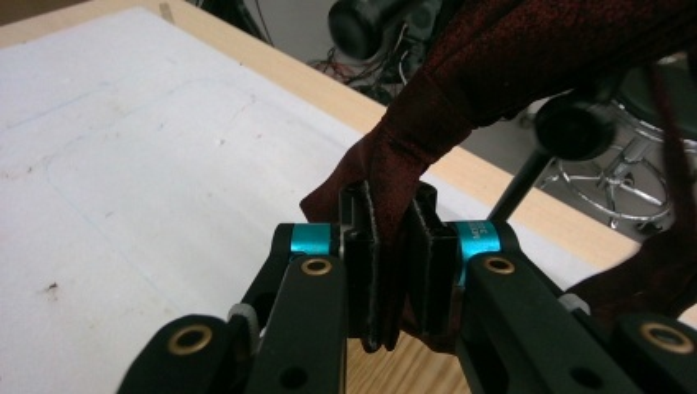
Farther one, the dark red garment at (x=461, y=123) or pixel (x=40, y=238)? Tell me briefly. pixel (x=40, y=238)
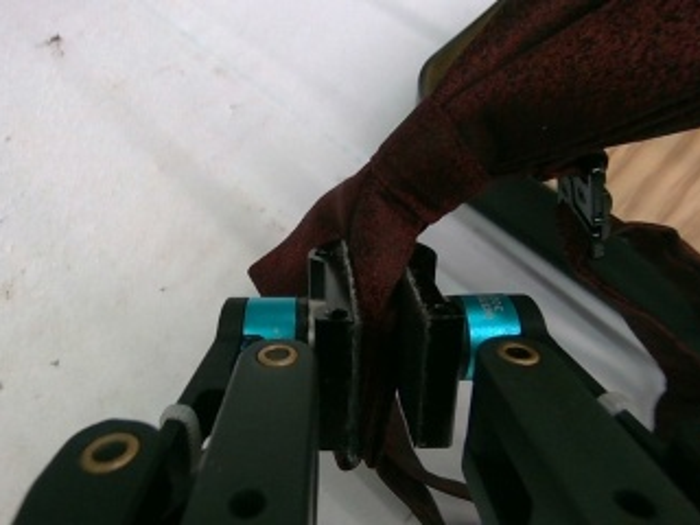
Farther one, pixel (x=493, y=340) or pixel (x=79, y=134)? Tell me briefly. pixel (x=79, y=134)
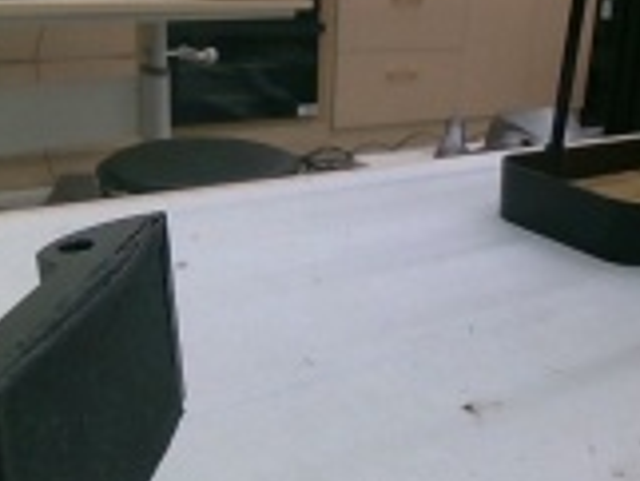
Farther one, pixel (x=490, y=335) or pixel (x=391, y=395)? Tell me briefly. pixel (x=490, y=335)
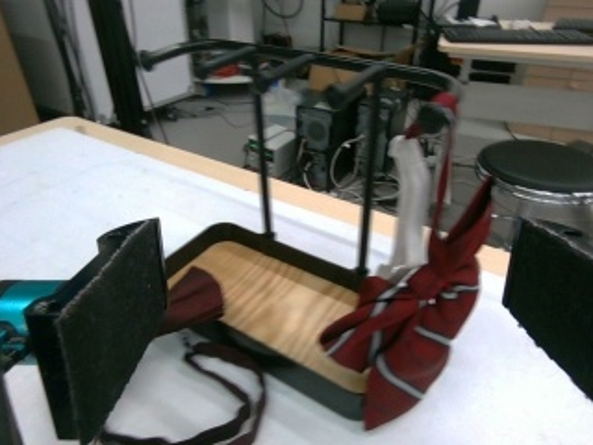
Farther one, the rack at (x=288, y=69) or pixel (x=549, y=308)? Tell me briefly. the rack at (x=288, y=69)
